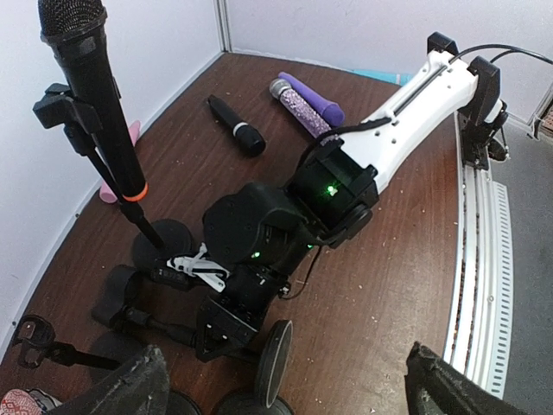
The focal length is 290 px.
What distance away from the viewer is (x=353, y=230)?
277mm

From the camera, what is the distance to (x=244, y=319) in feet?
0.94

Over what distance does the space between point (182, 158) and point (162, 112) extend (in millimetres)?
193

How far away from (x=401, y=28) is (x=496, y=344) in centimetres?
76.5

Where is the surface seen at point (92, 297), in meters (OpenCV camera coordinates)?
(-0.325, 0.138, 0.409)

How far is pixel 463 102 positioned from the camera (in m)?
0.27

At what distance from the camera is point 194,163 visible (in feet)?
1.83

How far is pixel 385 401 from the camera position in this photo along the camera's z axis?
32.8 cm

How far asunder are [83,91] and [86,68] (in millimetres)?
21

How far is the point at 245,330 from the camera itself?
0.28 m

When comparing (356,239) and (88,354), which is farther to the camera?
(356,239)

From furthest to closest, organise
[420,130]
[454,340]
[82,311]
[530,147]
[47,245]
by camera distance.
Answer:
[530,147] → [47,245] → [82,311] → [454,340] → [420,130]

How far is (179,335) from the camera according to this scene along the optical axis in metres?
0.35

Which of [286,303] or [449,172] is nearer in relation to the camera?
[286,303]

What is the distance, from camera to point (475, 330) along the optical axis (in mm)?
369

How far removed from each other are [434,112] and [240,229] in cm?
22.3

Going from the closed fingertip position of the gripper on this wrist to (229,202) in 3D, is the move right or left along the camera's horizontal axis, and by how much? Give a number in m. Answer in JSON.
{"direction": "left", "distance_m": 0.046}

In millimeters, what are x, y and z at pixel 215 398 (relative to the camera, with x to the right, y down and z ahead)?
(-93, 247, 337)

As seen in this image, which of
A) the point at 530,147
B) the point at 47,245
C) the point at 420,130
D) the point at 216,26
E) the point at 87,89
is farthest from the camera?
the point at 216,26

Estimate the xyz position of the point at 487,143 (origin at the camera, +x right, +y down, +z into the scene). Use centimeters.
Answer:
(48.6, -17.5, 56.6)

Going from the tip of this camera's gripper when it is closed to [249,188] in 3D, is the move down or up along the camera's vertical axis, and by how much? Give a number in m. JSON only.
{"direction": "up", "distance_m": 0.075}

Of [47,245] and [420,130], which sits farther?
[47,245]

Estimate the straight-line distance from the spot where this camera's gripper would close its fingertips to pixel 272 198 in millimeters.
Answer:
154

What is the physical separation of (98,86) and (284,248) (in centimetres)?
21.2

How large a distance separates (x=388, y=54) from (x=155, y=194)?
713 millimetres

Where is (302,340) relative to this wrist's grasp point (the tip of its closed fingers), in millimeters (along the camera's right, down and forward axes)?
(25, 119, 288)

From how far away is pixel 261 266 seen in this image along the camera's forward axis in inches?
11.57
